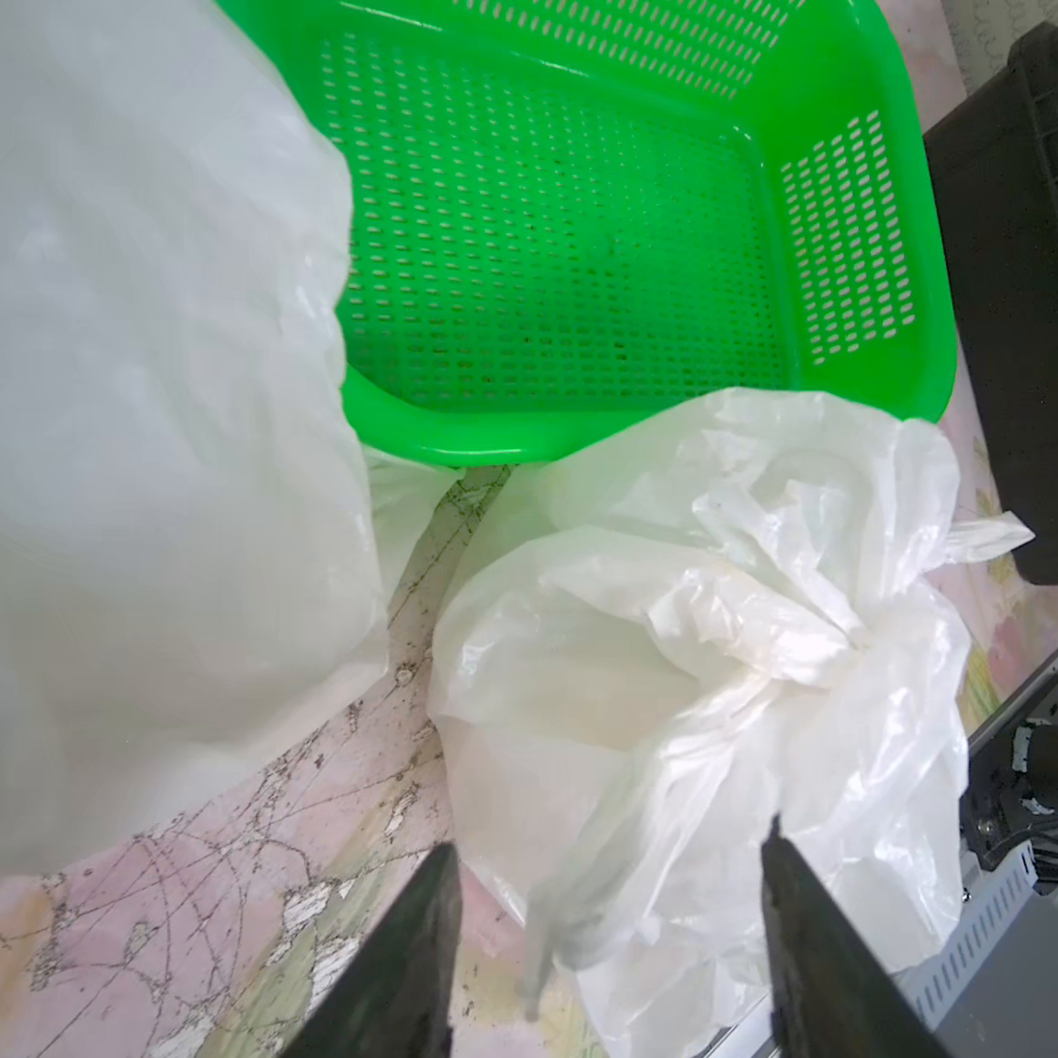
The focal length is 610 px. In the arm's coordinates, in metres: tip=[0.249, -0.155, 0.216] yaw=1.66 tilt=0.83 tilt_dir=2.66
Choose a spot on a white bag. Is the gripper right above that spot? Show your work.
White bag: pixel (683, 608)
Where the gripper would land: (375, 742)
Offset right in the picture: about 0.044 m
Offset up in the picture: about 0.044 m
Picture right, in the arm's axes = (cos(yaw), sin(yaw)) = (cos(1.66), sin(1.66)) = (-0.089, 0.996)
Picture up, in the arm's axes = (-sin(yaw), cos(yaw)) = (-0.996, -0.089)
Move = offset right * picture right + offset up * picture up = 0.044 * (-0.089, 0.996) + 0.044 * (-0.996, -0.089) = (-0.048, 0.040) m
Target = tip + move = (0.249, -0.155) + (-0.048, 0.040) = (0.201, -0.115) m
Length of the move = sqrt((-0.048)^2 + 0.040^2) = 0.062 m
Lined up (within 0.02 m)? 0.062 >= 0.02, so no
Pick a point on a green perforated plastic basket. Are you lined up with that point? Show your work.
Green perforated plastic basket: pixel (646, 207)
Where the gripper would land: (375, 742)
Offset right in the picture: about 0.135 m
Offset up in the picture: about 0.290 m
Picture right, in the arm's axes = (cos(yaw), sin(yaw)) = (cos(1.66), sin(1.66)) = (-0.089, 0.996)
Picture up, in the arm's axes = (-sin(yaw), cos(yaw)) = (-0.996, -0.089)
Move = offset right * picture right + offset up * picture up = 0.135 * (-0.089, 0.996) + 0.290 * (-0.996, -0.089) = (-0.301, 0.109) m
Target = tip + move = (0.249, -0.155) + (-0.301, 0.109) = (-0.052, -0.046) m
Length of the move = sqrt((-0.301)^2 + 0.109^2) = 0.320 m
Lined up (within 0.02 m)? 0.320 >= 0.02, so no
